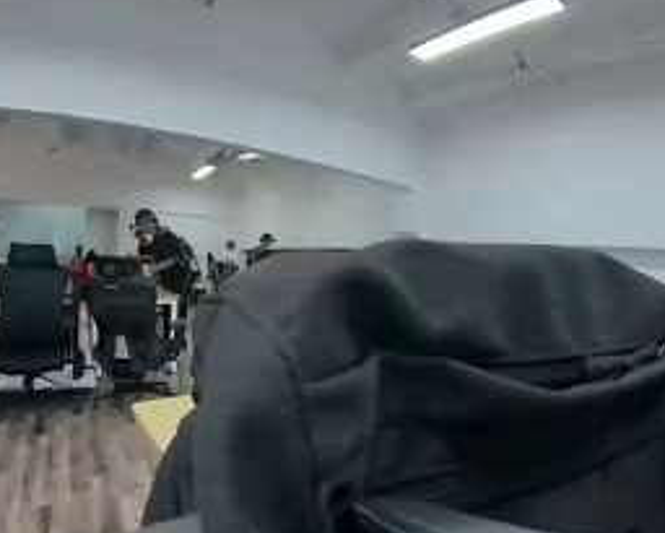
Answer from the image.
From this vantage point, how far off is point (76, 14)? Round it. 100 in
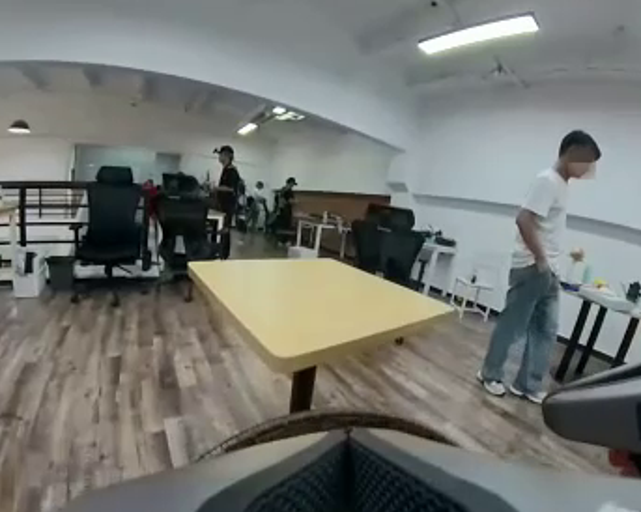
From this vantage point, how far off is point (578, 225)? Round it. 102 in
